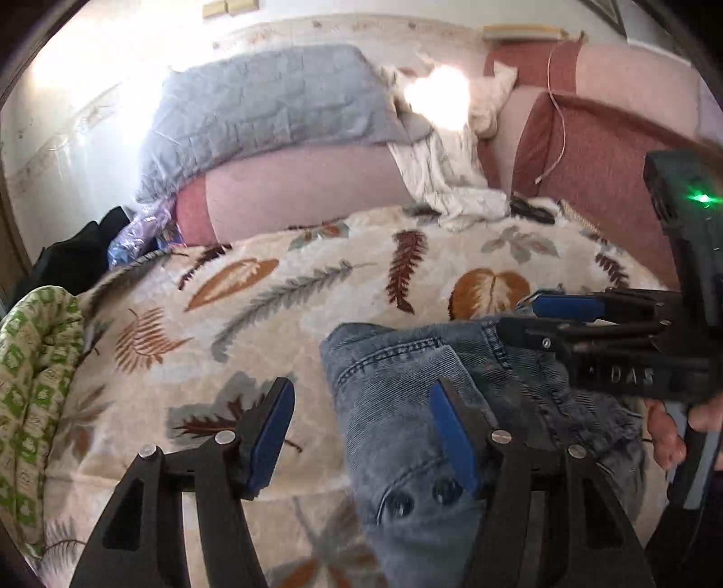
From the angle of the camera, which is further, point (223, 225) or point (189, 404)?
point (223, 225)

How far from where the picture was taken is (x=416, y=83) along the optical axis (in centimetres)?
45.6

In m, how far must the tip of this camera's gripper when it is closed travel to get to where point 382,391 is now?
0.050

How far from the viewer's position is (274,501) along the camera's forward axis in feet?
0.552

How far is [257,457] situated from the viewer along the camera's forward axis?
0.068 metres

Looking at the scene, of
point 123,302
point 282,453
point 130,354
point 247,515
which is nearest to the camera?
point 247,515

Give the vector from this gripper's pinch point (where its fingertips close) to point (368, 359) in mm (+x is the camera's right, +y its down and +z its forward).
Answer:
(6, 0, 67)

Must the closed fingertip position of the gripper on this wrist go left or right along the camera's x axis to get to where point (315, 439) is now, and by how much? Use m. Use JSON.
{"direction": "left", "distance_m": 0.037}

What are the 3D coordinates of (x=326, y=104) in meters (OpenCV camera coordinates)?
(-0.066, -0.406, 0.428)

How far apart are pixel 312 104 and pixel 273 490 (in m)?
0.599

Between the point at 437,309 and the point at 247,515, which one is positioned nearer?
the point at 247,515

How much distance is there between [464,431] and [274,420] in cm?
6.3

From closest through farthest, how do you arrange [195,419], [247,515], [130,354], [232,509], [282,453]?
[232,509] < [247,515] < [282,453] < [195,419] < [130,354]

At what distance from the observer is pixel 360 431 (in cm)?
16.4

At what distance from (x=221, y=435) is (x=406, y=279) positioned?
0.333 m

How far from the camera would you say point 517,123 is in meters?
0.536

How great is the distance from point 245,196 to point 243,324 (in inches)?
12.33

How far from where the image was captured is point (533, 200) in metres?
0.530

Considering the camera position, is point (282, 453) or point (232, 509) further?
point (282, 453)

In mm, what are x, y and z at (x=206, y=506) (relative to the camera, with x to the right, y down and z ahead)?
(-35, 44, 44)

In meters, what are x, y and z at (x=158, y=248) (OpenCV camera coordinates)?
(-0.463, -0.145, 0.501)

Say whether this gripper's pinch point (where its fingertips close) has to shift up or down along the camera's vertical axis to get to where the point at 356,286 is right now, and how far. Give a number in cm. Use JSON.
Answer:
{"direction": "up", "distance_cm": 6.8}

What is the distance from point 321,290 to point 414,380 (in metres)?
0.231

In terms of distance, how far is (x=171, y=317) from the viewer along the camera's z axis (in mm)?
359

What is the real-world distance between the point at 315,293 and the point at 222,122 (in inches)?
16.25

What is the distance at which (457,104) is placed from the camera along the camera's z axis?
47.8 centimetres

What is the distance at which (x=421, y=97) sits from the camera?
469 millimetres
